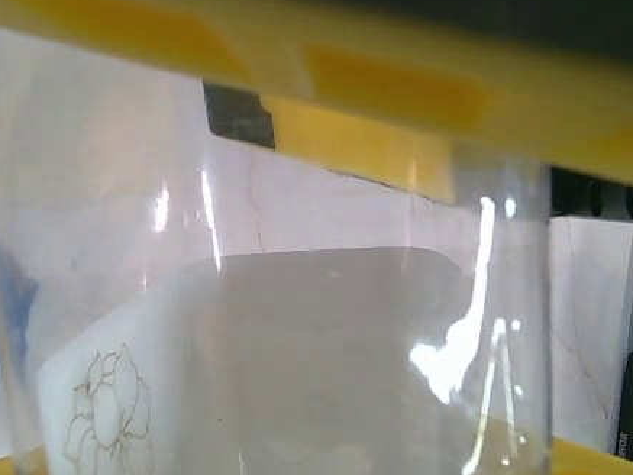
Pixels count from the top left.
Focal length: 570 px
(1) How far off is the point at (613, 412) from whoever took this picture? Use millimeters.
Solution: 404 mm
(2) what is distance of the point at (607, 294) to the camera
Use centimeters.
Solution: 45.8 cm
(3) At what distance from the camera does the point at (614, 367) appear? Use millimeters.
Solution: 425 mm
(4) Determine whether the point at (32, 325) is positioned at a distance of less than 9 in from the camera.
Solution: Yep
